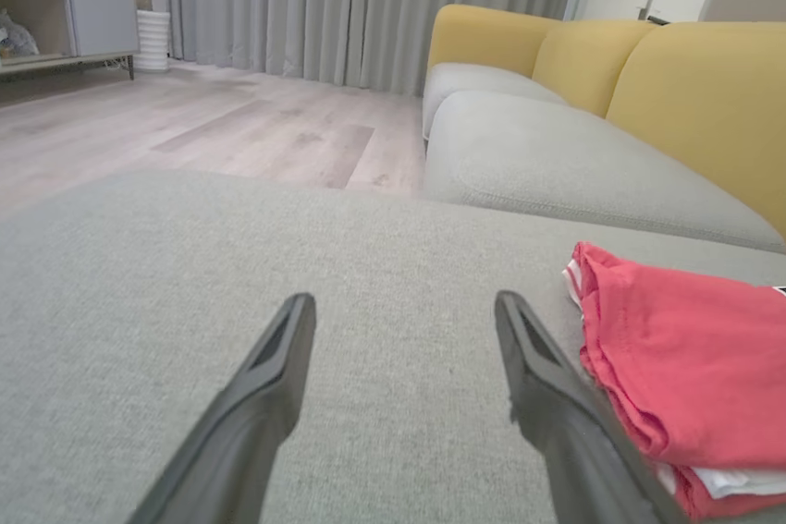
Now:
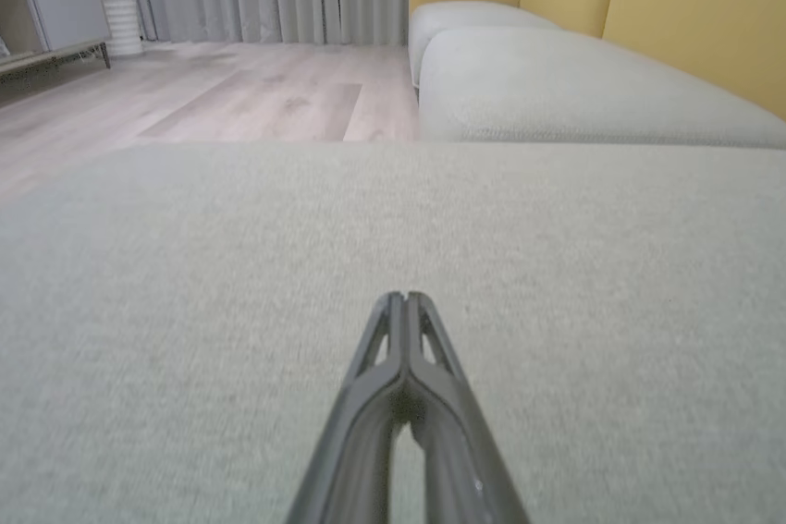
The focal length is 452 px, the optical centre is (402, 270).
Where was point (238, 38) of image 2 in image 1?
[261, 68]
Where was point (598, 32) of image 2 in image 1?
[602, 113]
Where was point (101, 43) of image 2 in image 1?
[128, 56]
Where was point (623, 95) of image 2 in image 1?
[618, 178]
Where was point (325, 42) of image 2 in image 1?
[344, 83]
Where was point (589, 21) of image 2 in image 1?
[595, 101]
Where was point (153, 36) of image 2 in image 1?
[179, 55]
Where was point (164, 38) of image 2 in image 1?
[190, 58]
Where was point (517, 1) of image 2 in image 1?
[530, 72]
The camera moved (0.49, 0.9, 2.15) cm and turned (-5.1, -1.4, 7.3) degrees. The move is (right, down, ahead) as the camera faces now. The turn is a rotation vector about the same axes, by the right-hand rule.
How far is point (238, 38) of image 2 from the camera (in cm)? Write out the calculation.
Same point in image 1: (261, 68)
Lens distortion: small
With the camera's turn undone = (261, 68) rotated by (5.1, 1.4, -7.3) degrees = (239, 40)
Parallax in y = 40 − 38 = 2 px, too small to triangulate
Estimated depth ≈ 336.2 cm
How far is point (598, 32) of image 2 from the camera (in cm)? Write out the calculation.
Same point in image 1: (602, 113)
Lens distortion: small
With the camera's turn undone = (602, 113) rotated by (5.1, 1.4, -7.3) degrees = (598, 38)
Parallax in y = 38 − 32 = 6 px, too small to triangulate
Estimated depth ≈ 151.7 cm
